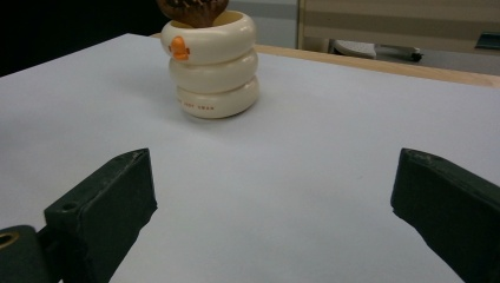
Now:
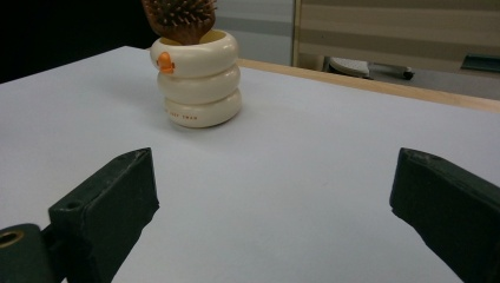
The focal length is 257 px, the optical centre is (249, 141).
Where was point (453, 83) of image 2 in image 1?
[464, 63]
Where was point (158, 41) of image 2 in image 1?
[169, 25]
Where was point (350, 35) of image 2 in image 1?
[358, 16]
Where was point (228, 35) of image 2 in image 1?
[245, 16]
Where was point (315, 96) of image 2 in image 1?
[335, 80]
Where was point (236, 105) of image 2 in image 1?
[254, 93]
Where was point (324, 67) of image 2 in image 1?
[329, 51]
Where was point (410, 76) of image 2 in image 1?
[419, 57]
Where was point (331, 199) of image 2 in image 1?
[368, 193]
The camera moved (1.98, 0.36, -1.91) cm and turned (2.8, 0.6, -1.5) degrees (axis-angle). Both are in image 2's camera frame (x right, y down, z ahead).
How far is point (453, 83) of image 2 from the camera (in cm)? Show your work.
Match in image 1: (464, 63)
Lens distortion: small
With the camera's turn undone = (464, 63) rotated by (-2.8, -0.6, 1.5) degrees = (459, 83)
Shift in x = 459 - 453 = 6 px, too small to triangulate
Estimated depth: about 173.7 cm
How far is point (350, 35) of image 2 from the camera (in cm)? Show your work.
Match in image 1: (358, 16)
Lens distortion: small
With the camera's turn undone = (358, 16) rotated by (-2.8, -0.6, 1.5) degrees = (355, 34)
Shift in x = 355 - 350 = 5 px, too small to triangulate
Estimated depth: about 132.8 cm
